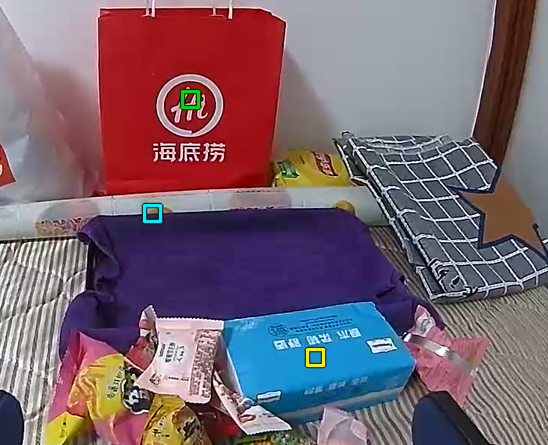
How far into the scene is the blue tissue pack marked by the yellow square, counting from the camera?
Roughly 36.0 centimeters.
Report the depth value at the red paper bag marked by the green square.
Roughly 57.0 centimeters.
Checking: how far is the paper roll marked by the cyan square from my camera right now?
Roughly 56.4 centimeters.
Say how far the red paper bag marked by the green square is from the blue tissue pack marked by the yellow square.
Roughly 36.4 centimeters.
